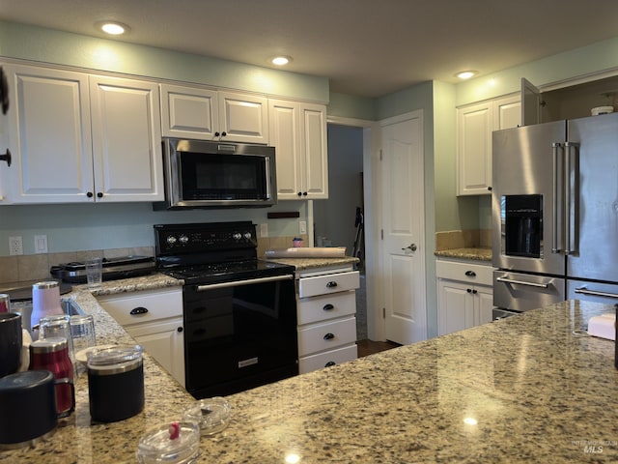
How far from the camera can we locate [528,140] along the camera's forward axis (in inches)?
107

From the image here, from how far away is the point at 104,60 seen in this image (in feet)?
8.19

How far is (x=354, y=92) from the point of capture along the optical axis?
3.81 metres

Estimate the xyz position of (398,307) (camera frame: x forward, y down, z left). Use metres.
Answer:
(3.95, 0.69, -0.82)

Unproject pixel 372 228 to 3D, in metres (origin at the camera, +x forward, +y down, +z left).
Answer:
(4.09, -0.03, -0.60)

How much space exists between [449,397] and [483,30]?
2.39 meters

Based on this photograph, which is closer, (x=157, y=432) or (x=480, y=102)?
(x=157, y=432)

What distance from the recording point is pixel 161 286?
232cm

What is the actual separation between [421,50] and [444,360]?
7.74ft

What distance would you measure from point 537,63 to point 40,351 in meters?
3.46

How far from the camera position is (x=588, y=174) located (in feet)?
8.07

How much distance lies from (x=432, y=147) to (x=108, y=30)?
2.46m

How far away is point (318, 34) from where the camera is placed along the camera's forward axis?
99.6 inches

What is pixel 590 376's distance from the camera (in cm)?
95

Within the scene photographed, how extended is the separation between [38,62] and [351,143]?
5844mm

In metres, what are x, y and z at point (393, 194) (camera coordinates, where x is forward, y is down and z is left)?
(3.94, -0.34, -0.77)

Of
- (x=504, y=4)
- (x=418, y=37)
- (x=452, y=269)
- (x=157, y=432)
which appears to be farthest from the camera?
(x=452, y=269)

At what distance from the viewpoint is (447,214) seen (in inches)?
143

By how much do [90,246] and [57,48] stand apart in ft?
3.73

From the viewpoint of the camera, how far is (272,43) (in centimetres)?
266

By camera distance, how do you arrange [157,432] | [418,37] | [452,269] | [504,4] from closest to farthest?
[157,432] < [504,4] < [418,37] < [452,269]

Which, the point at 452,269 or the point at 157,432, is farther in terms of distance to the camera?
the point at 452,269

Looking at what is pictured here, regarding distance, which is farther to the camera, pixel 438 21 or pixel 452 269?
pixel 452 269
